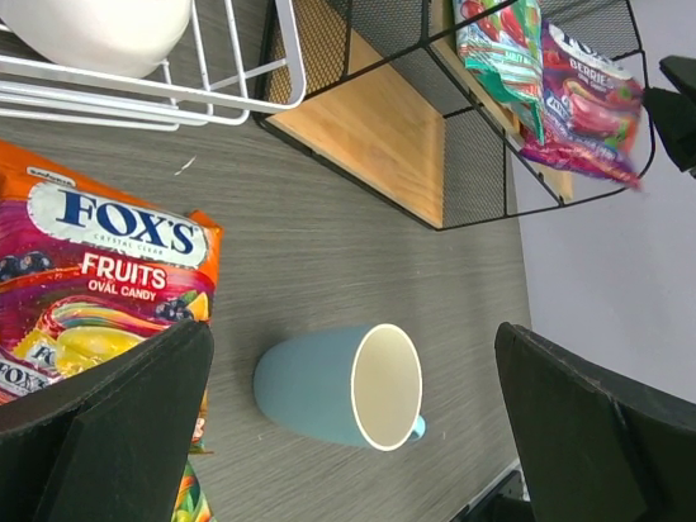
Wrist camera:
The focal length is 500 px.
What's the distance to the surface at (94,359) from the camera position?
24.4 centimetres
What is the distance between the camera and the surface at (446,155)?
63.8 centimetres
What's the distance from my viewpoint to the surface at (553,14)?
47.1 centimetres
Can you estimate how far the surface at (94,359) is from the surface at (355,55)?
38.0 centimetres
Is the surface at (512,191) nearer to the point the photo was taken from than the surface at (341,293)?
no
Say the depth of the surface at (355,55).
49.6 centimetres
Tell me how far into the scene the surface at (604,359) sits, measured from the camera.
81.0 centimetres
